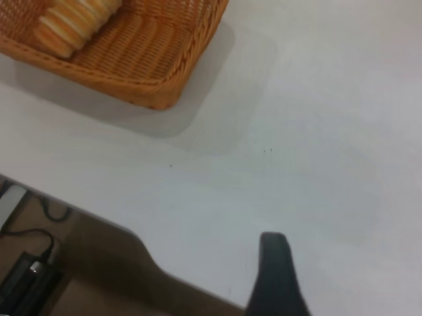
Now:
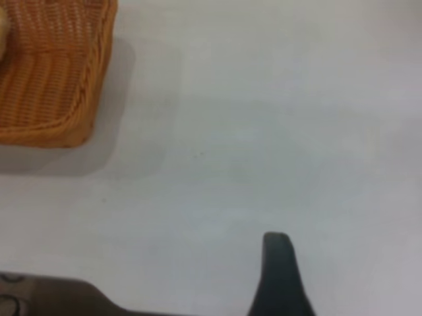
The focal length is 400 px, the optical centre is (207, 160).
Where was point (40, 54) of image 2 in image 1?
[149, 18]
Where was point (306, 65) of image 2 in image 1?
[401, 94]
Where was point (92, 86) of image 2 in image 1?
[193, 58]
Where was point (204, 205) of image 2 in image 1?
[261, 199]
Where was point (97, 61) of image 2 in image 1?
[204, 36]
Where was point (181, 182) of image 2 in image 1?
[245, 170]
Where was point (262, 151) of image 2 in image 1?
[331, 165]
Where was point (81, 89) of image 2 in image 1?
[183, 58]
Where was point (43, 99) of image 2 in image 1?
[142, 59]
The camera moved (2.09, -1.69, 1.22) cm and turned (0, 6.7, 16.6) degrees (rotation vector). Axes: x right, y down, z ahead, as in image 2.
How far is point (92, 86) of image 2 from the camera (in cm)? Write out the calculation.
In image 1: (193, 58)
Lens distortion: small
Corrected for the turn = (193, 58) rotated by (0, -6.7, -16.6) degrees = (117, 72)
Disparity in x = 117 - 92 = 25 px
Pixels from centre = 117 - 207 = -90 px
Depth = (focal length × move right - pixels from centre × move ahead) / disparity = (400 × 2.09 - (-90) × 1.22) / 25 = (836 - (-109.8)) / 25 = 945.8 / 25 = 37.8 cm
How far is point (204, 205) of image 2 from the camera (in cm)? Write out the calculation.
In image 1: (261, 199)
Lens distortion: small
Corrected for the turn = (261, 199) rotated by (0, -6.7, -16.6) degrees = (223, 188)
Disparity in x = 223 - 204 = 19 px
Pixels from centre = 223 - 207 = 16 px
Depth = (focal length × move right - pixels from centre × move ahead) / disparity = (400 × 2.09 - 16 × 1.22) / 19 = (836 - 19.52) / 19 = 816.48 / 19 = 43.0 cm
